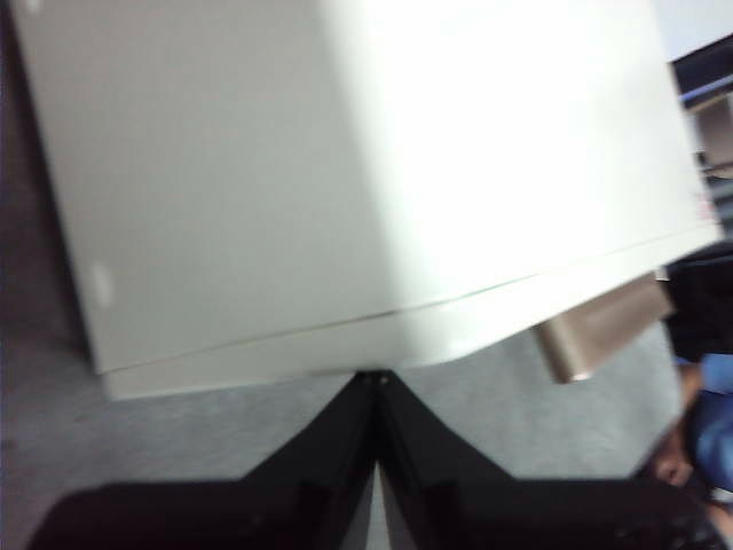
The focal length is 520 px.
How far is the handle at [601, 332] from me, looking through this camera? Round it. -> 8 inches
How far is pixel [126, 403] from me, looking through this camera? Round it. -> 10 inches
How far is pixel [335, 456] from me, looking through this camera? Round it. -> 3 inches
How far is pixel [238, 394] from me, looking through this camera? Round it. -> 12 inches
How far is pixel [42, 182] from me, looking through this camera? Round it. -> 10 inches
How far is pixel [81, 33] from me, looking through this camera? Round it. -> 7 inches
Estimate the camera's range to pixel [409, 261]. Round it. -> 4 inches
